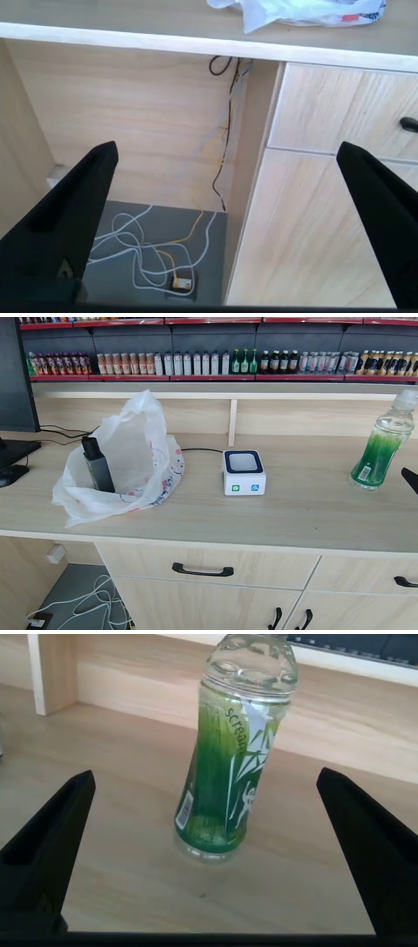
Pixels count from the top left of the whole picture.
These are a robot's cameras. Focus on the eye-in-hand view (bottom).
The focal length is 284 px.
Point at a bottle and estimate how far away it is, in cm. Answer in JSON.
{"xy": [234, 774], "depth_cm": 21.5}
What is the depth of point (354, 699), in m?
0.45
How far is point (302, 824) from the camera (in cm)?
34.6
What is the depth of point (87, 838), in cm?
26.9
